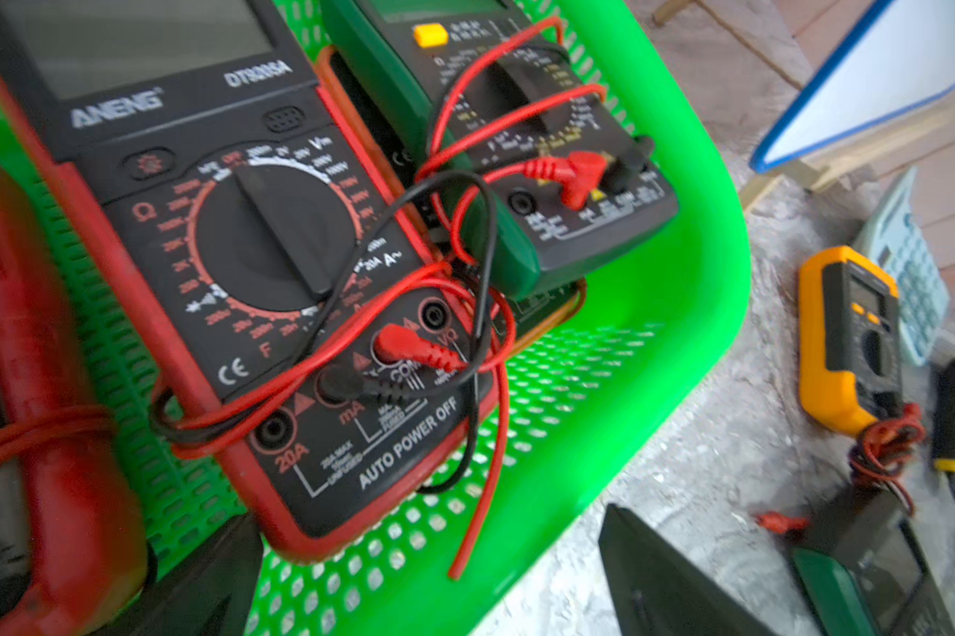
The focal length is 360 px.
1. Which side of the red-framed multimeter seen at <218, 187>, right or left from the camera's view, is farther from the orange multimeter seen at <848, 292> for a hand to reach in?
left
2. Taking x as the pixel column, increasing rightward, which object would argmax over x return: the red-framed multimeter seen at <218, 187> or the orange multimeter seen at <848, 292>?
the orange multimeter
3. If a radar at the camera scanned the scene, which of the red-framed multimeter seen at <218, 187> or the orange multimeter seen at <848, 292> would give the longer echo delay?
the orange multimeter
